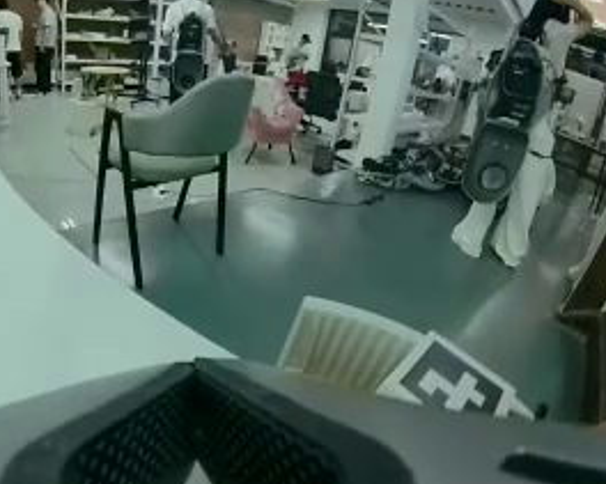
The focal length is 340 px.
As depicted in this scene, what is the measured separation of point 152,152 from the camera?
96.5cm

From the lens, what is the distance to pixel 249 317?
125.7 cm

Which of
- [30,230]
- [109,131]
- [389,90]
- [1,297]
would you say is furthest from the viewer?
[389,90]

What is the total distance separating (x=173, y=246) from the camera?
148.9 centimetres

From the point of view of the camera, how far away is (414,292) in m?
1.73

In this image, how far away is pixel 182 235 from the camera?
1.59 metres

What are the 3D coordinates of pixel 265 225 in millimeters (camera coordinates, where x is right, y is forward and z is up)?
(-202, 1911, 86)

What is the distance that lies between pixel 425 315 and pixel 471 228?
946 mm

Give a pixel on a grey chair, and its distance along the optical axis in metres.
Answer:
[182, 125], 0.941 metres

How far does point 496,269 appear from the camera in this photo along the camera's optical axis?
220.3cm

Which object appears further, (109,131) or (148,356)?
(109,131)

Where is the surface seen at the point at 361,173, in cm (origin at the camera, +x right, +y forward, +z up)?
(50.0, 296.3, 56.4)

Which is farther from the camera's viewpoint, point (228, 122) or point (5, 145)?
point (5, 145)

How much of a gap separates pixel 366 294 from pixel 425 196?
6.004ft

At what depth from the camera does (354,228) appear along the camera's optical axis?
85.75 inches

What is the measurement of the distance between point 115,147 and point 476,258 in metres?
2.16

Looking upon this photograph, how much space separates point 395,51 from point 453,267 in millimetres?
1995

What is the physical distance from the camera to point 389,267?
187.2cm
